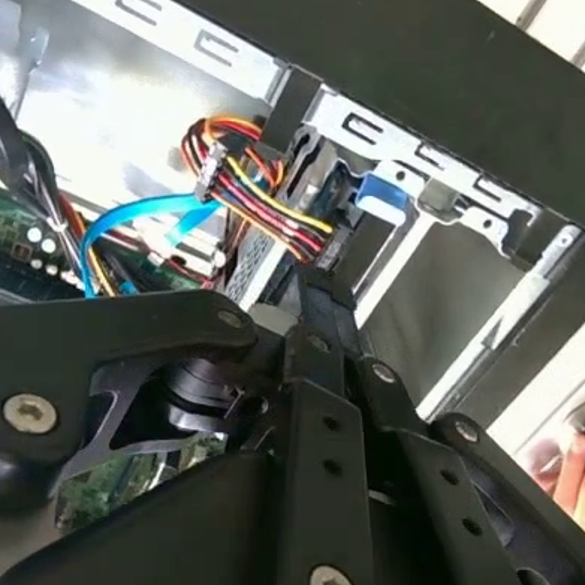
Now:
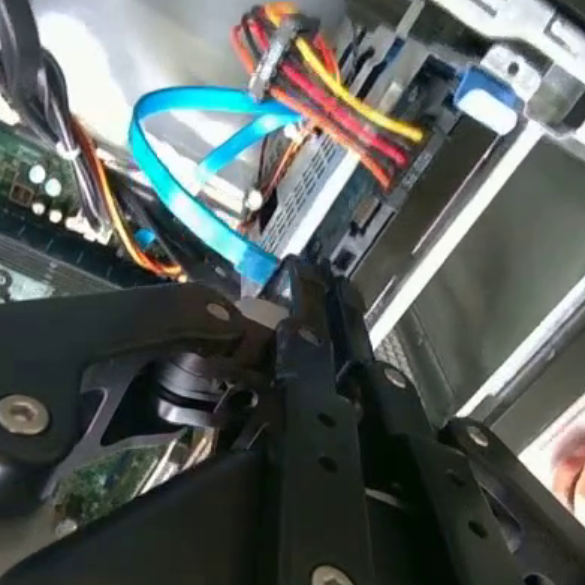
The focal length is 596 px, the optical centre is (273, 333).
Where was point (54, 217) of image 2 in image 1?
[51, 270]
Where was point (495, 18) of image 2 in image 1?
[375, 146]
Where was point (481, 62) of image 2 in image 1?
[374, 171]
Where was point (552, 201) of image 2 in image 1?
[474, 254]
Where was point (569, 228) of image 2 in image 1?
[482, 282]
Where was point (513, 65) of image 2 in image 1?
[400, 172]
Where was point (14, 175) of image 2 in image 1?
[15, 235]
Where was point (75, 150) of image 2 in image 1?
[63, 224]
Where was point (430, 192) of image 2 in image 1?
[347, 267]
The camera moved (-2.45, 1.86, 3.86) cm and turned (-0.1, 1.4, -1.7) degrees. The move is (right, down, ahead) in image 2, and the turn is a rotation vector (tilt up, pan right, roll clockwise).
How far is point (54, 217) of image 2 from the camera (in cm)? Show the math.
Match in image 1: (51, 270)
Lens distortion: small
With the camera's turn undone = (51, 270) rotated by (0.1, -1.4, 1.7) degrees = (36, 262)
Shift in y = 262 - 217 = 45 px
Pixels from centre = 262 - 333 = -71 px
Depth = (focal length * move down - pixels from centre * move ahead) / shift = (596 * 1.86 - (-71) * 3.86) / 45 = (1108.56 - (-274.06)) / 45 = 1382.62 / 45 = 30.7 cm
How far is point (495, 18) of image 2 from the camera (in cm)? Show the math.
Match in image 1: (375, 146)
Lens distortion: small
With the camera's turn undone = (375, 146) rotated by (0.1, -1.4, 1.7) degrees = (366, 148)
Shift in y = 148 - 18 = 130 px
Pixels from centre = 148 - 333 = -185 px
Depth = (focal length * move down - pixels from centre * move ahead) / shift = (596 * 1.86 - (-185) * 3.86) / 130 = (1108.56 - (-714.1)) / 130 = 1822.66 / 130 = 14.0 cm
